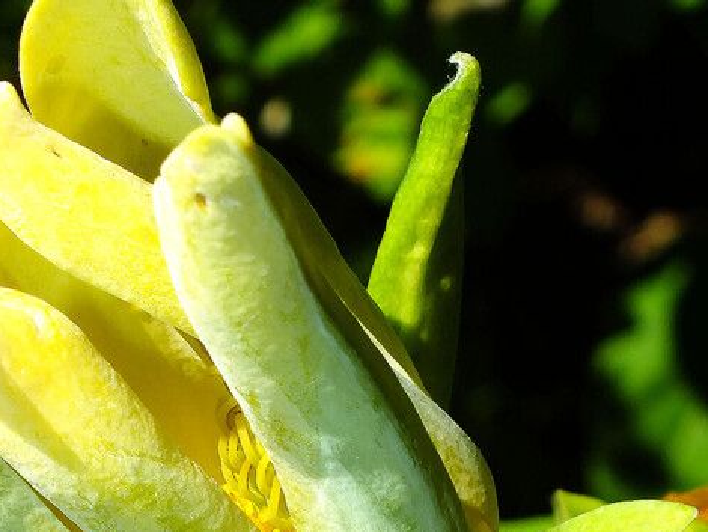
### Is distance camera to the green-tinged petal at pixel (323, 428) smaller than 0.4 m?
yep

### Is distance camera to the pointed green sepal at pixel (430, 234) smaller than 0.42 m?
yep

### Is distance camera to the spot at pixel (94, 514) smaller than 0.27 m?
yep

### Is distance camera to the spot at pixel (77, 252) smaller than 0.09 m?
nope

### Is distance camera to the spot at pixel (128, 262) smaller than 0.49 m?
yep

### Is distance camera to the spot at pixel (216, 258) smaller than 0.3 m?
yep

